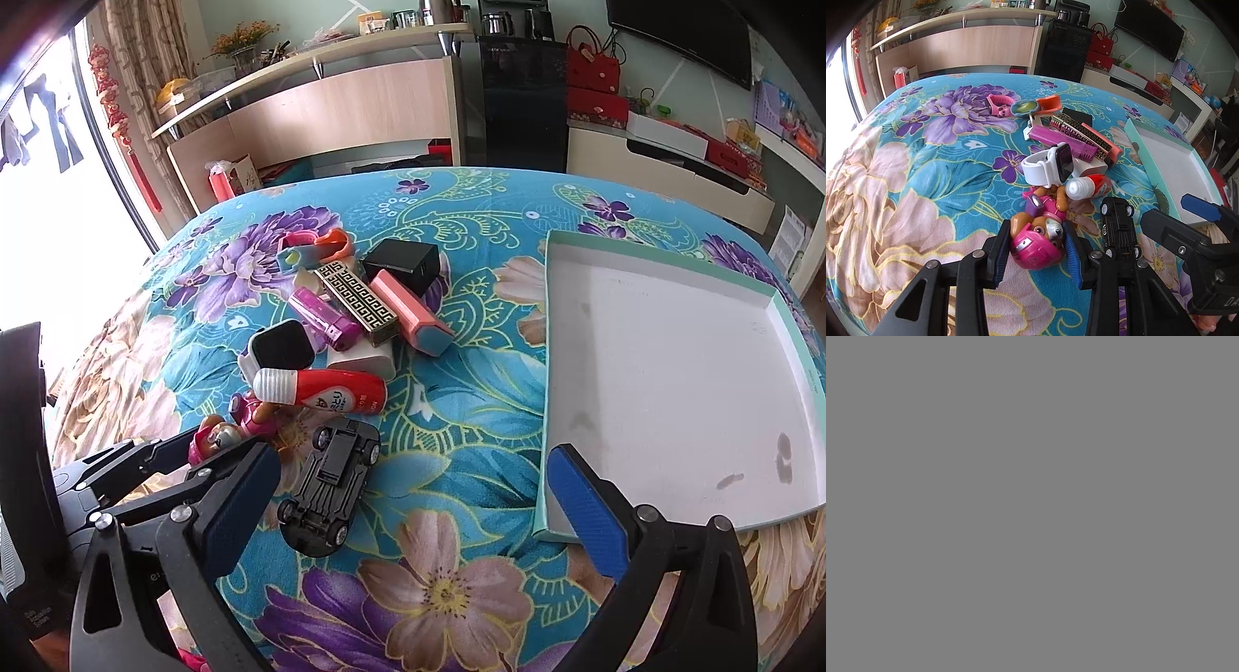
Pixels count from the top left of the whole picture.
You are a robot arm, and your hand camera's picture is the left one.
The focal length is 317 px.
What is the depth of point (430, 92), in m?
0.992
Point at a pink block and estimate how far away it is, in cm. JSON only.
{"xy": [410, 313], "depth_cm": 18.7}
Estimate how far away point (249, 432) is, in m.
0.162
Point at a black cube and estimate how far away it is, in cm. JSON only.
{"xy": [403, 261], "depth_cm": 23.8}
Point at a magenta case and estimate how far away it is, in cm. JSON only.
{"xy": [324, 318], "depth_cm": 19.3}
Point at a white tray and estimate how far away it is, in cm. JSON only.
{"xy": [671, 373], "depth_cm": 16.4}
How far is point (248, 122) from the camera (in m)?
1.153
